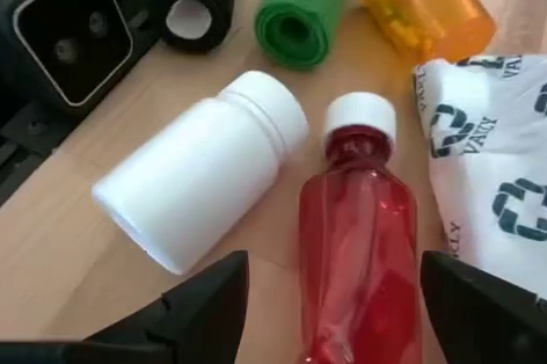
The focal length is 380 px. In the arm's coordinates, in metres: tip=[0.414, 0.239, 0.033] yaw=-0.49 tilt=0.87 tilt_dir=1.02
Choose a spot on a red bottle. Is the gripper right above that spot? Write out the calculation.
Red bottle: pixel (359, 257)
Spot straight below the gripper: (335, 266)
Error right in the image ≈ 0.008 m
Error up in the image ≈ 0.003 m
Image right, in the arm's axes = (cos(yaw), sin(yaw)) = (cos(-0.49), sin(-0.49)) = (0.882, -0.471)
Image up, in the arm's axes = (-sin(yaw), cos(yaw)) = (0.471, 0.882)
Move = error right · image right + error up · image up = 0.008 · (0.882, -0.471) + 0.003 · (0.471, 0.882) = (0.008, -0.001) m
New position = tip + move = (0.414, 0.239) + (0.008, -0.001) = (0.422, 0.238) m
Distance to move = √(0.008² + (-0.001)²) = 0.008 m
Lined up (within 0.02 m)? 0.008 < 0.02, so yes
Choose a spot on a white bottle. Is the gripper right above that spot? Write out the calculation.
White bottle: pixel (197, 165)
Spot straight below the gripper: (335, 266)
Error right in the image ≈ -0.042 m
Error up in the image ≈ 0.031 m
Image right, in the arm's axes = (cos(yaw), sin(yaw)) = (cos(-0.49), sin(-0.49)) = (0.882, -0.471)
Image up, in the arm's axes = (-sin(yaw), cos(yaw)) = (0.471, 0.882)
Move = error right · image right + error up · image up = -0.042 · (0.882, -0.471) + 0.031 · (0.471, 0.882) = (-0.022, 0.047) m
New position = tip + move = (0.414, 0.239) + (-0.022, 0.047) = (0.392, 0.286) m
Distance to move = √((-0.022)² + 0.047²) = 0.052 m
Lined up (within 0.02 m)? 0.052 ≥ 0.02, so no
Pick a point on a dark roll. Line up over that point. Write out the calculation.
Dark roll: pixel (197, 15)
Spot straight below the gripper: (335, 266)
Error right in the image ≈ -0.054 m
Error up in the image ≈ 0.113 m
Image right, in the arm's axes = (cos(yaw), sin(yaw)) = (cos(-0.49), sin(-0.49)) = (0.882, -0.471)
Image up, in the arm's axes = (-sin(yaw), cos(yaw)) = (0.471, 0.882)
Move = error right · image right + error up · image up = -0.054 · (0.882, -0.471) + 0.113 · (0.471, 0.882) = (0.006, 0.125) m
New position = tip + move = (0.414, 0.239) + (0.006, 0.125) = (0.420, 0.364) m
Distance to move = √(0.006² + 0.125²) = 0.125 m
Lined up before the move (within 0.02 m)? 0.125 ≥ 0.02, so no
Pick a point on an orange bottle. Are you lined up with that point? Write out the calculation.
Orange bottle: pixel (429, 17)
Spot straight below the gripper: (335, 266)
Error right in the image ≈ 0.049 m
Error up in the image ≈ 0.120 m
Image right, in the arm's axes = (cos(yaw), sin(yaw)) = (cos(-0.49), sin(-0.49)) = (0.882, -0.471)
Image up, in the arm's axes = (-sin(yaw), cos(yaw)) = (0.471, 0.882)
Move = error right · image right + error up · image up = 0.049 · (0.882, -0.471) + 0.120 · (0.471, 0.882) = (0.100, 0.083) m
New position = tip + move = (0.414, 0.239) + (0.100, 0.083) = (0.514, 0.322) m
Distance to move = √(0.100² + 0.083²) = 0.130 m
Lined up (within 0.02 m)? 0.130 ≥ 0.02, so no
